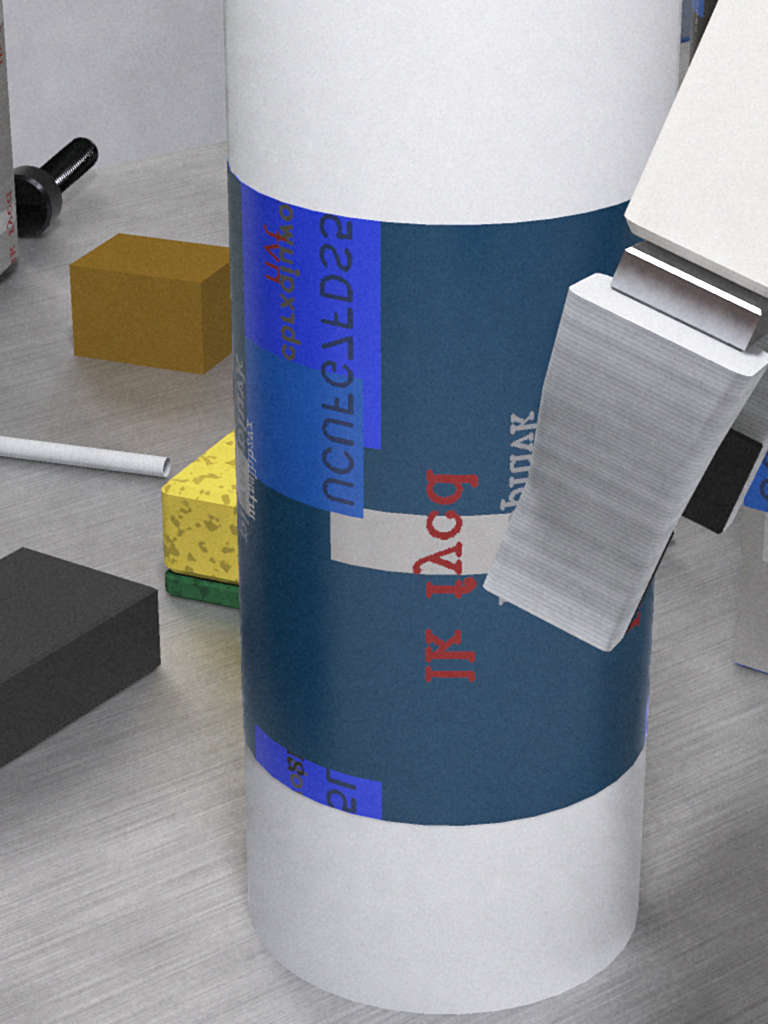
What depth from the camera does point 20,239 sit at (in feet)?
2.82

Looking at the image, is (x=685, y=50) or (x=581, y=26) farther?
(x=685, y=50)

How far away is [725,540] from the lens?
2.104ft

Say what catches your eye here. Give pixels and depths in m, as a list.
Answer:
- bolt [49,186]: 0.855 m

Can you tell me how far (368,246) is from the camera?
0.40 m

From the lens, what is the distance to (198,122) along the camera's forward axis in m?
1.21

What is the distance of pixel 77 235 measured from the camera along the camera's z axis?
2.836 feet

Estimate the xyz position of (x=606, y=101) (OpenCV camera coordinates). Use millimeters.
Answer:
(35, -64, 396)

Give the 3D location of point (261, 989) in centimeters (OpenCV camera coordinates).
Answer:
(-2.3, 8.8, 46.5)

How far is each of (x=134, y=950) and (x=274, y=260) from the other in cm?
14.3

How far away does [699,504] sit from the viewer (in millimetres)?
402

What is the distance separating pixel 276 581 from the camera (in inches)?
17.25

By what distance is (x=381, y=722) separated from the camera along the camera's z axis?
1.427ft

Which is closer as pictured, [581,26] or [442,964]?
[581,26]

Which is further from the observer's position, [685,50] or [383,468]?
[685,50]

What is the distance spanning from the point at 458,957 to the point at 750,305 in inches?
6.90

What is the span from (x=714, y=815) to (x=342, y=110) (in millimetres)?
194

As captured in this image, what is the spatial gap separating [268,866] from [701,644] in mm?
159
